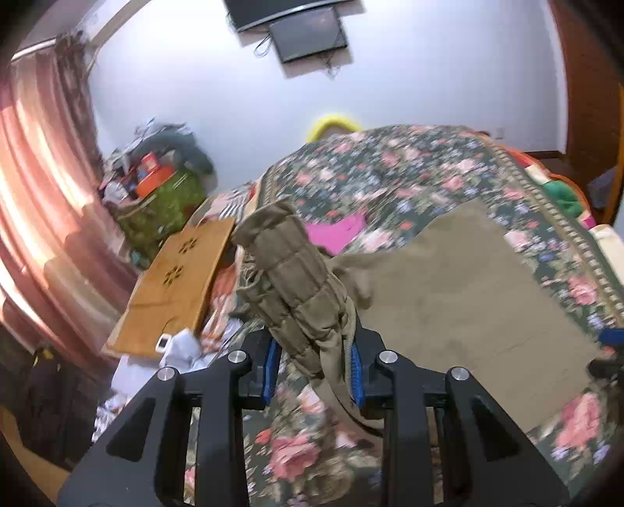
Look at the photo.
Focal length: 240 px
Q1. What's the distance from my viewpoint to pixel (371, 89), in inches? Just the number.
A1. 46.5

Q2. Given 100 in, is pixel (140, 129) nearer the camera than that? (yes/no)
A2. yes

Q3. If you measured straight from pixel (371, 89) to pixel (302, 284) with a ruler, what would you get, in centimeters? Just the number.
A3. 151.4

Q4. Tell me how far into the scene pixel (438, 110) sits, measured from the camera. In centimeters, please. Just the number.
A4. 121.3

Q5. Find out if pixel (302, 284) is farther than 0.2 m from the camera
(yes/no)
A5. no

